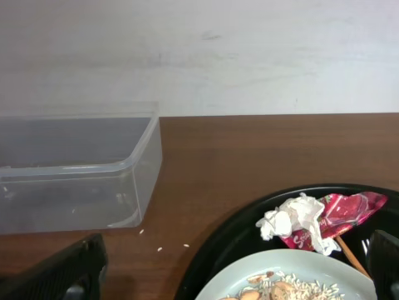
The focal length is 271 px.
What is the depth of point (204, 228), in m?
0.326
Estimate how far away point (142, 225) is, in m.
0.331
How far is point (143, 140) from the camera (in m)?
0.315
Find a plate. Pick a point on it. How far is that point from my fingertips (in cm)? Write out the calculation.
Where the fingertips would meet: at (236, 246), depth ≈ 9.5 cm
Plate: at (221, 282), depth ≈ 24.2 cm
Ahead = object depth - fingertip depth = 24.2 - 9.5 = 14.7 cm
Right of the fingertips ≈ -1.5 cm
Down from the fingertips ≈ 8.5 cm
Straight-line distance = √(ahead² + right² + down²) = √(14.7² + (-1.5)² + 8.5²) = 17.0 cm
